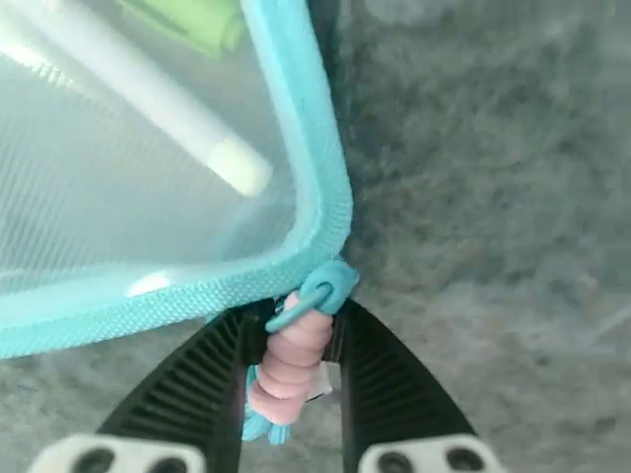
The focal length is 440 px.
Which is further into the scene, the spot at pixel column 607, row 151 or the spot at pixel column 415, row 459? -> the spot at pixel column 607, row 151
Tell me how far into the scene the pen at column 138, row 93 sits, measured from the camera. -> 4.9 inches
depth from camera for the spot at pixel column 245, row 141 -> 5.0 inches
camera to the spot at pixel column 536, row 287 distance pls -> 5.2 inches
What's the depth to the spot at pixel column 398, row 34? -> 4.4 inches
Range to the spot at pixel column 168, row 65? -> 4.8 inches
